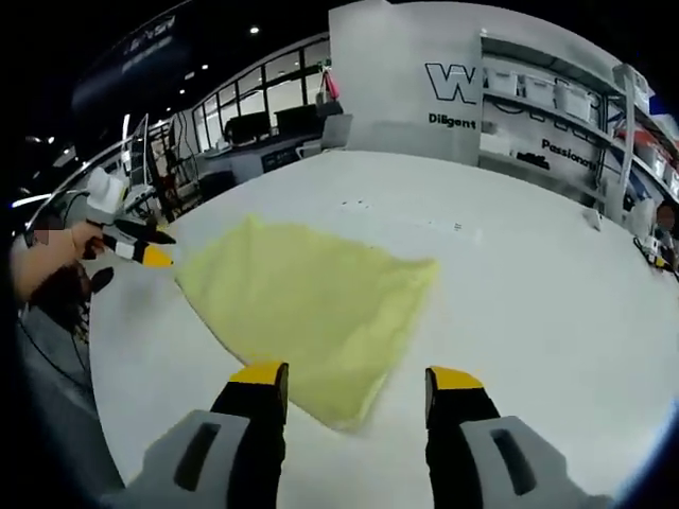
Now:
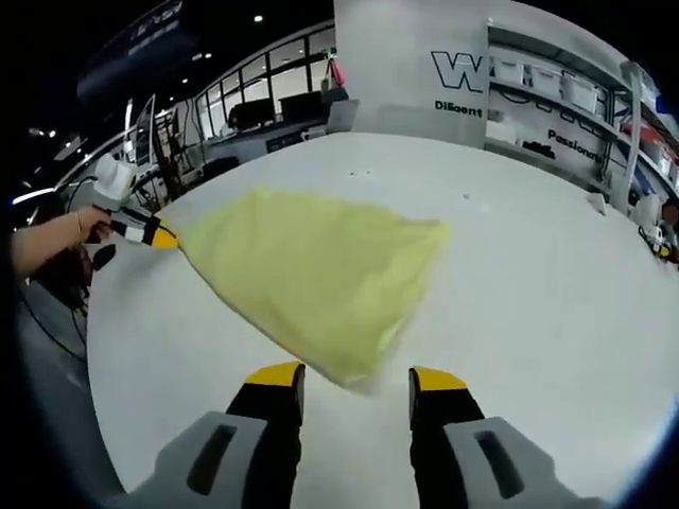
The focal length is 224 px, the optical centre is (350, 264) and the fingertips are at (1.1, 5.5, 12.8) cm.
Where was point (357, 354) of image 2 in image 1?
[345, 403]
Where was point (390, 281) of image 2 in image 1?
[380, 327]
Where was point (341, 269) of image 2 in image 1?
[331, 317]
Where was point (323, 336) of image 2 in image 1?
[313, 383]
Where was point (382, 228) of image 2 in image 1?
[373, 269]
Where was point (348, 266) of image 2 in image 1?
[339, 313]
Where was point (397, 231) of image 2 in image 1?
[388, 273]
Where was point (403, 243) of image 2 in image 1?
[394, 286]
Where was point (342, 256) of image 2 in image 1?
[333, 302]
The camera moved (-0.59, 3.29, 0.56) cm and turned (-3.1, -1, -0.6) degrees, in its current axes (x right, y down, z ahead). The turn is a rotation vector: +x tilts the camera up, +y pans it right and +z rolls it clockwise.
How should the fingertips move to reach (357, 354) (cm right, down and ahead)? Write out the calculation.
Same point in image 1: (345, 403)
Lens distortion: too large to triangulate
Estimated depth ≈ 14.7 cm
Right of the camera ≈ 0.5 cm
Down from the camera ≈ 6.2 cm
Offset = (right, down, depth) - fingertips = (0.5, 6.2, 14.7) - (1.1, 5.5, 12.8) = (-0.6, 0.7, 1.9) cm
Is that point where the fingertips would close? no
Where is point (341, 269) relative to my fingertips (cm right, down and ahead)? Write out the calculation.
Same point in image 1: (331, 317)
Lens distortion: small
Without the rotation = (331, 317) rotated by (3.1, 1, 0.6) degrees = (335, 304)
Shift in y = 304 - 269 = 35 px
Pixels from centre = 304 - 264 = 40 px
Depth = (focal length * move down - pixels from centre * move ahead) / shift = (224 * 3.29 - 40 * 0.56) / 35 = (736.96 - 22.4) / 35 = 714.56 / 35 = 20.4 cm
Right of the camera = (x - centre x) * depth / focal length = (341 - 350) * 20.4 / 224 = -0.8 cm
Down from the camera = (y - centre y) * depth / focal length = (269 - 264) * 20.4 / 224 = 0.5 cm
Offset = (right, down, depth) - fingertips = (-0.8, 0.5, 20.4) - (1.1, 5.5, 12.8) = (-1.9, -5.0, 7.6) cm
Is that point where the fingertips would close? no
